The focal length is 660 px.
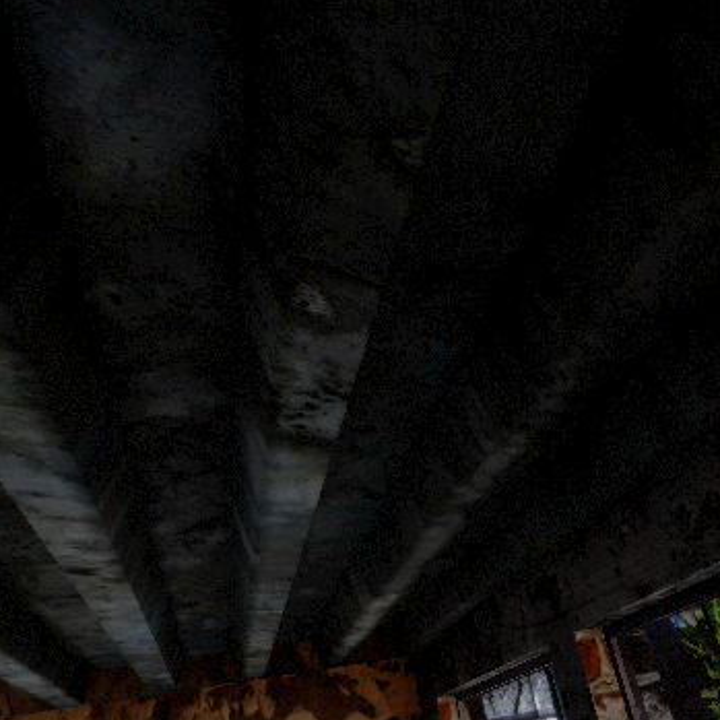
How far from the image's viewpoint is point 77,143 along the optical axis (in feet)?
3.14

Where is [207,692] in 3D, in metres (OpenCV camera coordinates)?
(-0.96, 2.14, 4.21)

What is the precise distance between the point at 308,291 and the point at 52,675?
3.14 m

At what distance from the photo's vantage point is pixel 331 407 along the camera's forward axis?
1.33 m

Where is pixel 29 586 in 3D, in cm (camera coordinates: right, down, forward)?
(-121, 85, 254)

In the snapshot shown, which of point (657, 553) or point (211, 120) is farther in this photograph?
point (657, 553)

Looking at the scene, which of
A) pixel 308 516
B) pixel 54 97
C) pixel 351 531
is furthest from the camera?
pixel 351 531

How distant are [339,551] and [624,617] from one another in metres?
1.14

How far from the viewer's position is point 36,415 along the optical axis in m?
1.22

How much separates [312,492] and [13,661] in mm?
1923

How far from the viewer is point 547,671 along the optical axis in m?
7.19

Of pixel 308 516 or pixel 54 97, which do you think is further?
pixel 308 516

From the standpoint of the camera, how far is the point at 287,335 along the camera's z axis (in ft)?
3.62

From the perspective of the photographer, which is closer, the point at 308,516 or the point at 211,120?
the point at 211,120

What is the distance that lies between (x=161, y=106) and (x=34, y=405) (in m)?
0.57

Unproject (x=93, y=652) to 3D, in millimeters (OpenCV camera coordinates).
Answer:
(-1418, 1598, 3642)

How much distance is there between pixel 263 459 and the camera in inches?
59.2

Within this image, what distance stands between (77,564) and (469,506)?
3.70ft

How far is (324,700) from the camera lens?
4.28m

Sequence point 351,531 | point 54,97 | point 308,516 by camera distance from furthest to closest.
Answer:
1. point 351,531
2. point 308,516
3. point 54,97

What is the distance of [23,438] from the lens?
1.28m

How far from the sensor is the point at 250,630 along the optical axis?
117 inches

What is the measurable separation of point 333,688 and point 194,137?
4.20 metres
